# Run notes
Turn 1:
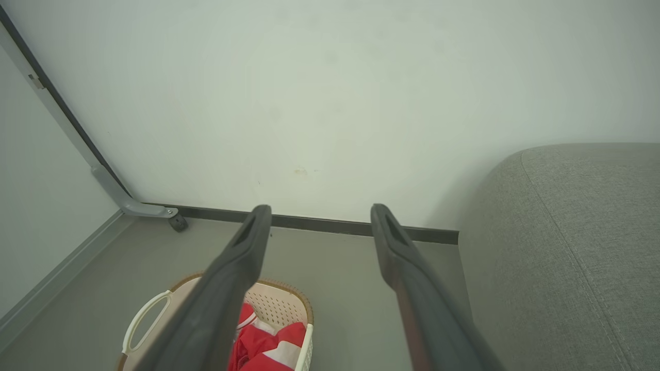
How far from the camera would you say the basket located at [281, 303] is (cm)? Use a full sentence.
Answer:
The depth of the basket located at [281, 303] is 46.6 centimetres.
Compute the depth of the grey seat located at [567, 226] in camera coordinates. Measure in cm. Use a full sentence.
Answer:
The grey seat located at [567, 226] has a depth from the camera of 26.7 centimetres.
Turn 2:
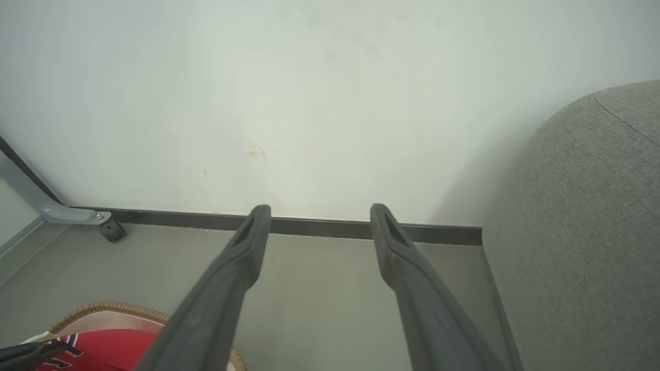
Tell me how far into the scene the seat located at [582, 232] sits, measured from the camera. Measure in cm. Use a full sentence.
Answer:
Along the camera's viewing axis, the seat located at [582, 232] is 18.7 centimetres out.
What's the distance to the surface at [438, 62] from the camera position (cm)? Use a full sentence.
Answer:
The camera sees the surface at [438, 62] at a depth of 30.0 centimetres.
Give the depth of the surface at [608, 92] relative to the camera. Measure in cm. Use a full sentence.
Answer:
As far as I can tell, the surface at [608, 92] is 22.4 centimetres from the camera.
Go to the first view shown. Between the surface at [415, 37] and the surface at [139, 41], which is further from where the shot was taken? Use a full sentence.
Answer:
Of the surface at [139, 41] and the surface at [415, 37], the camera is farther from the surface at [139, 41].
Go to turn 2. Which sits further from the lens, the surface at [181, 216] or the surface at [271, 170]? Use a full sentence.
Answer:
Ranking the surface at [271, 170] and the surface at [181, 216] by depth, the farther comes out as the surface at [181, 216].
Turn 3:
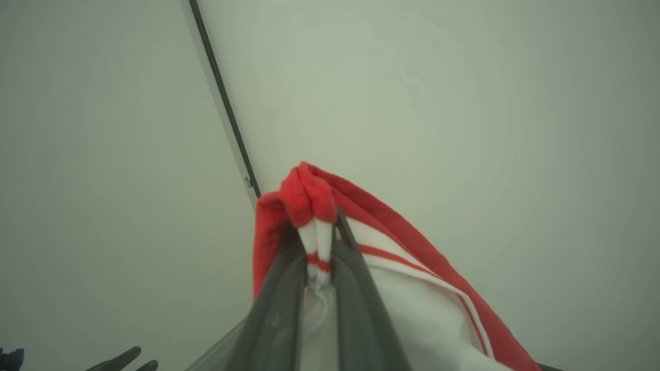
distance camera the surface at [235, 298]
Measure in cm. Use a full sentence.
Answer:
Relative to the camera, the surface at [235, 298] sits at a depth of 78.5 centimetres.
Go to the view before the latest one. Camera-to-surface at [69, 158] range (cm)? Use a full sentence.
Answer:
The depth at the surface at [69, 158] is 53.6 centimetres.
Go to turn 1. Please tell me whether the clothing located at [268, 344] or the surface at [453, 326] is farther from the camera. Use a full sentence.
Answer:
Ranking the clothing located at [268, 344] and the surface at [453, 326] by depth, the farther comes out as the clothing located at [268, 344].
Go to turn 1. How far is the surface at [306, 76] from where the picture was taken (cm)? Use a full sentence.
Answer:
The surface at [306, 76] has a depth from the camera of 46.4 centimetres.
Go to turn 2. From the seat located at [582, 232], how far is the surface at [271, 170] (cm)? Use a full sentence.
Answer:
The actual distance between the seat located at [582, 232] and the surface at [271, 170] is close to 41.5 centimetres.
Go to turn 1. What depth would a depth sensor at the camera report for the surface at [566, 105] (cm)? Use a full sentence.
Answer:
Along the camera's viewing axis, the surface at [566, 105] is 39.4 centimetres out.
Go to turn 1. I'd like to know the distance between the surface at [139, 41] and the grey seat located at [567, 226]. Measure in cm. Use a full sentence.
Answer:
The distance separating the surface at [139, 41] and the grey seat located at [567, 226] is roughly 77.3 centimetres.
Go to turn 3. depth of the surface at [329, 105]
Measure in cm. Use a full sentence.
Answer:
The camera is separated from the surface at [329, 105] by 58.1 centimetres.
